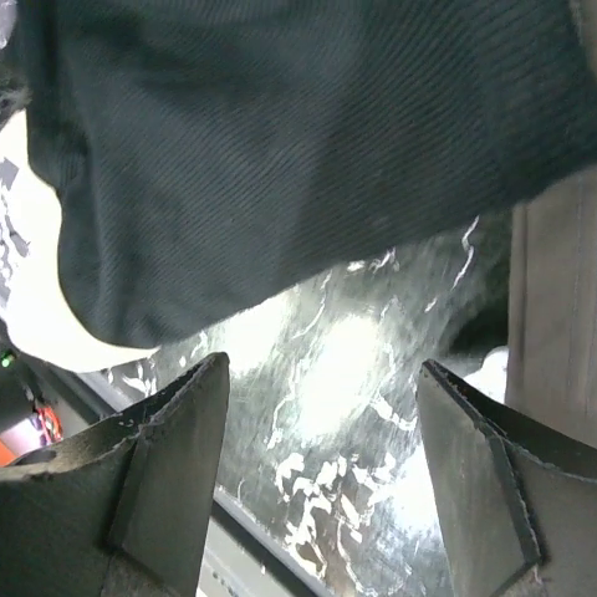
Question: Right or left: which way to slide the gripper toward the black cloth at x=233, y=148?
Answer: Left.

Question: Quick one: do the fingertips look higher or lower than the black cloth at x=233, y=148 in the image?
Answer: Lower.

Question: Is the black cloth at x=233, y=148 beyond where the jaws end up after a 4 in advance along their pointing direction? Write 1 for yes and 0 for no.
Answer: 0

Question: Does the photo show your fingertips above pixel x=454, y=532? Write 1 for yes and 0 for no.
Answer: 1.

